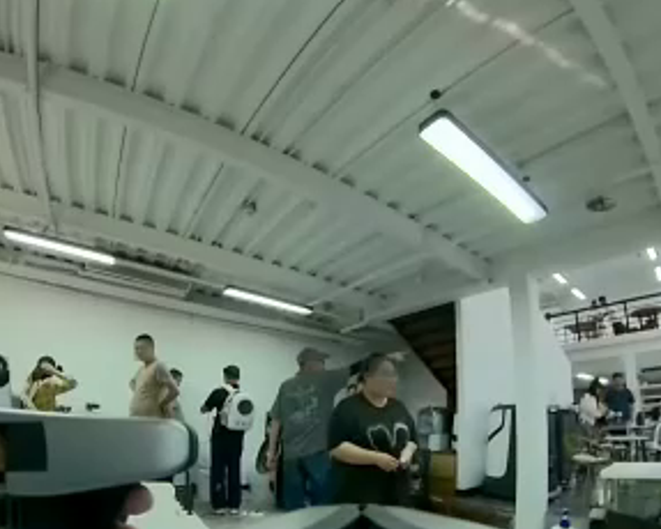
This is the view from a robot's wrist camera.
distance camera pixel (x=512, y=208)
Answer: 208.9 centimetres
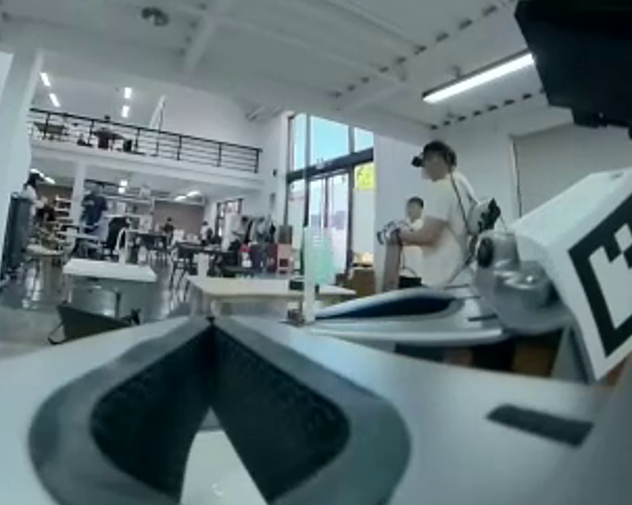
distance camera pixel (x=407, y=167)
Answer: 468.1 centimetres
